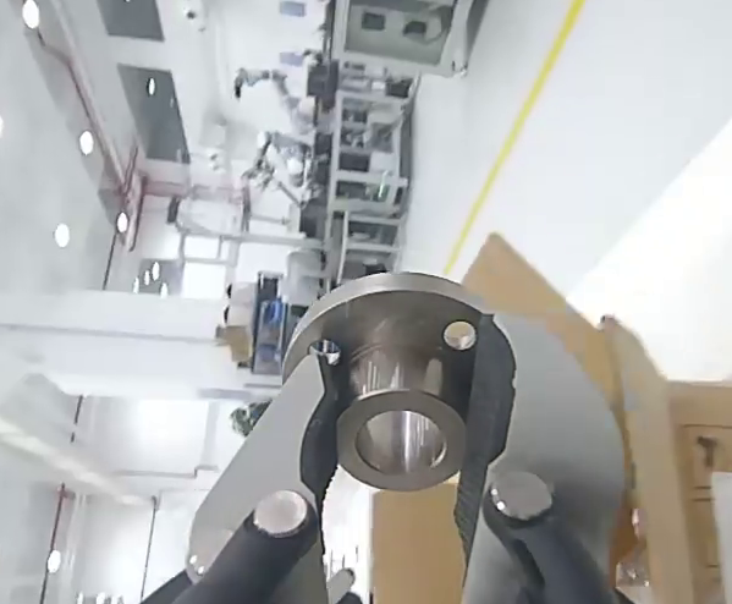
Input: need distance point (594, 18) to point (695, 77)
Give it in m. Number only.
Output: 0.74
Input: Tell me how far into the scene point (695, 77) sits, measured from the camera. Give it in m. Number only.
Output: 1.48
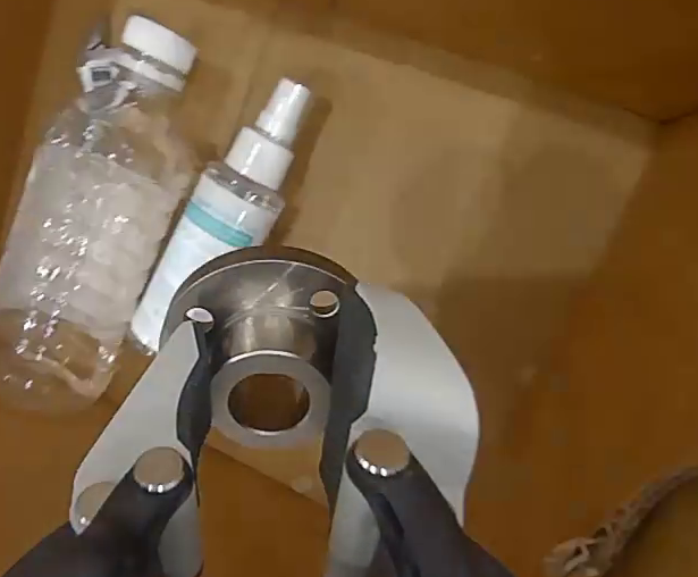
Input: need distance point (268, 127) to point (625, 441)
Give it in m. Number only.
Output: 0.17
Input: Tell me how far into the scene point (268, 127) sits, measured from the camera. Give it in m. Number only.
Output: 0.23
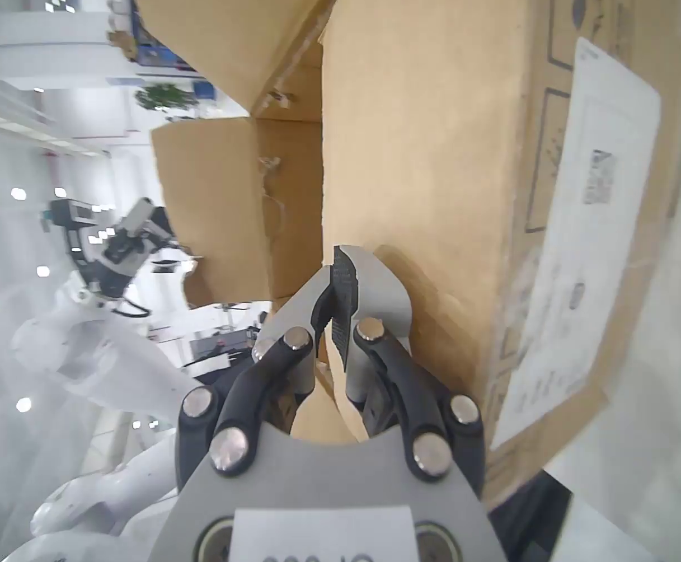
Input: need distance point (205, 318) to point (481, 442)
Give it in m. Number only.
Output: 6.25
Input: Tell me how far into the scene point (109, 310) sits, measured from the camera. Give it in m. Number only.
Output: 0.37
